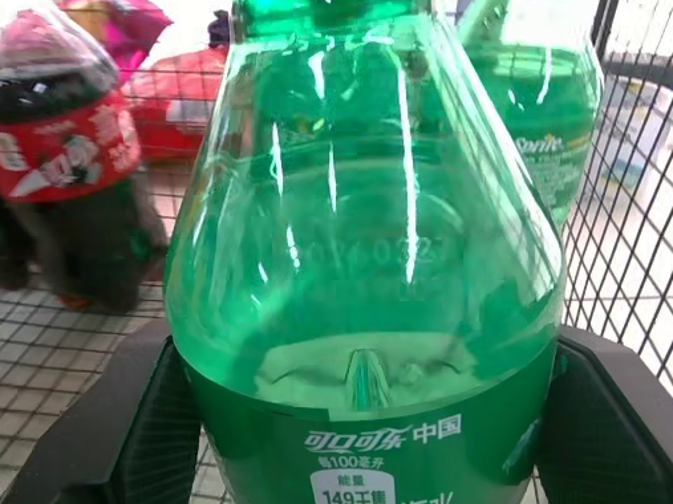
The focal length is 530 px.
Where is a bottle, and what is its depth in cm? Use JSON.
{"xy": [396, 413], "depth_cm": 6.2}
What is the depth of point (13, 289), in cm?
29.4
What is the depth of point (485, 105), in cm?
7.2
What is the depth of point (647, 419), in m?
0.063
